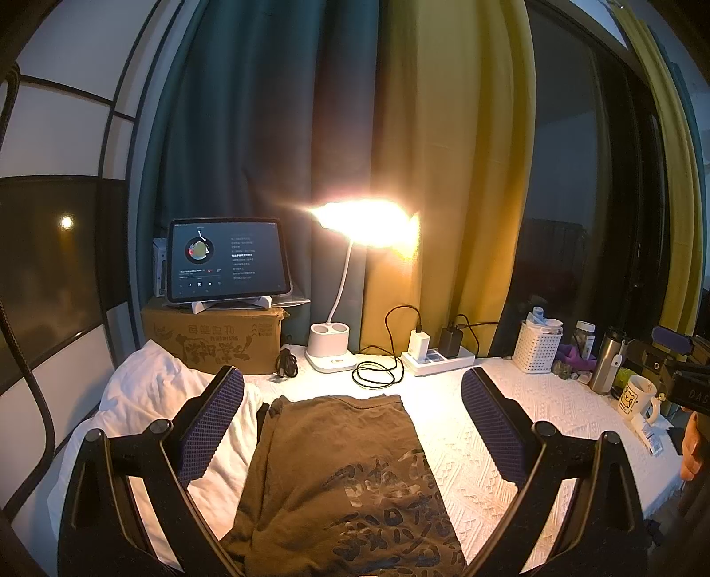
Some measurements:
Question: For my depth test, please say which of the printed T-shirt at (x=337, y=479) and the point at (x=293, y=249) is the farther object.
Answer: the point at (x=293, y=249)

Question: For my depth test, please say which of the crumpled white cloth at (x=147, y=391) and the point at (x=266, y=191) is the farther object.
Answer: the point at (x=266, y=191)

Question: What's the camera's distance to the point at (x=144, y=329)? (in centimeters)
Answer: 38.0 cm

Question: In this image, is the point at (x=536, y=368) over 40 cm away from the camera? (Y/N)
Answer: Y

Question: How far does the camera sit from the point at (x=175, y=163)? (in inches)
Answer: 18.4 in

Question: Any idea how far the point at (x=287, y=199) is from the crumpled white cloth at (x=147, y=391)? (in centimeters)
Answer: 43.6 cm

